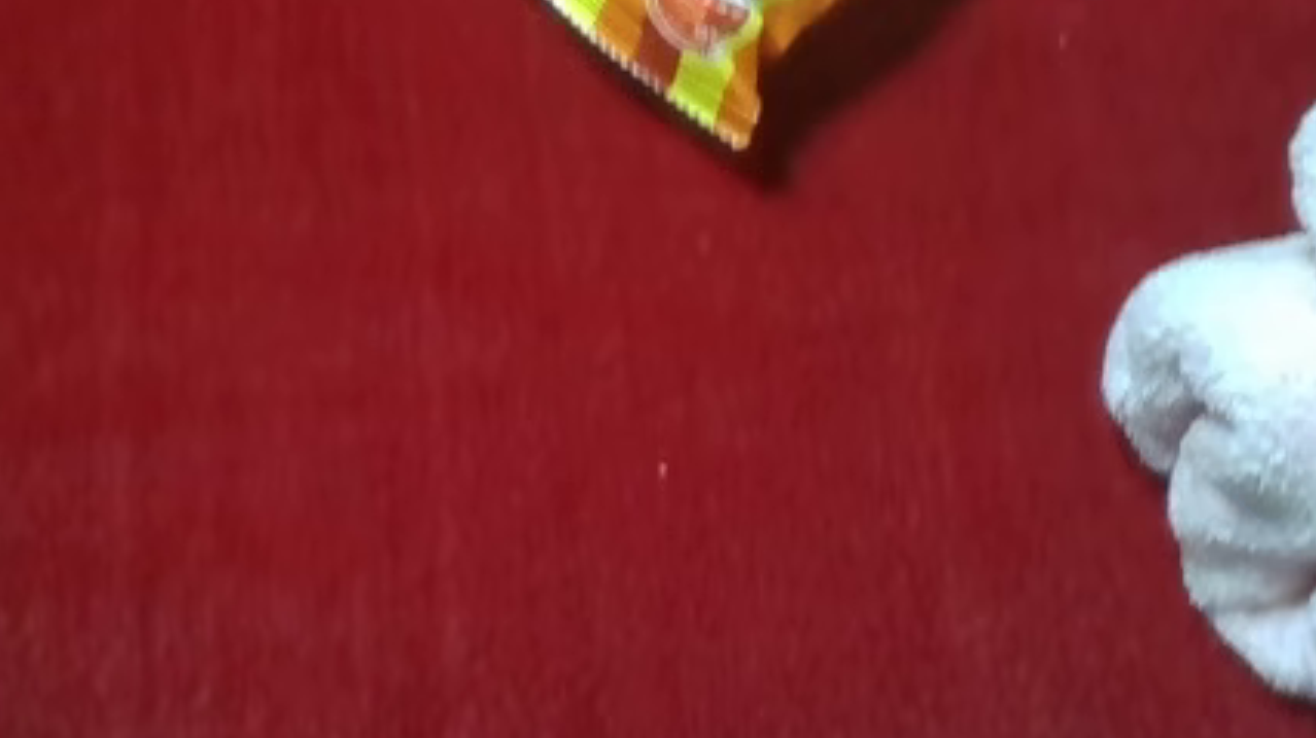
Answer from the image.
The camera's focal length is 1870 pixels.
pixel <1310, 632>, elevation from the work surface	0.024m
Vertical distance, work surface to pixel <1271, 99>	0.000m
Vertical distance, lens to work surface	0.354m
